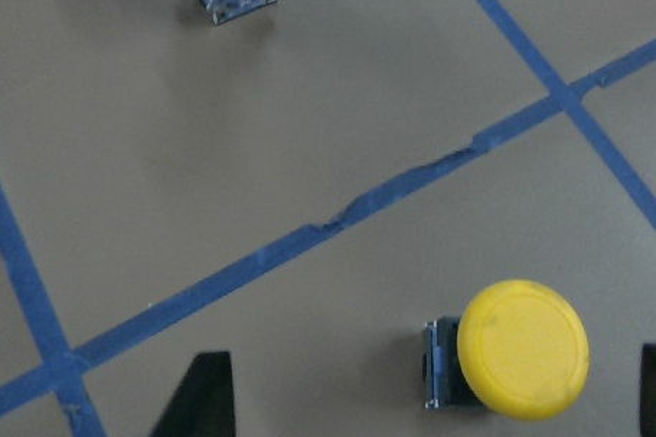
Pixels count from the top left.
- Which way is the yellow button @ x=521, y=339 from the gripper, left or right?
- Right, no doubt.
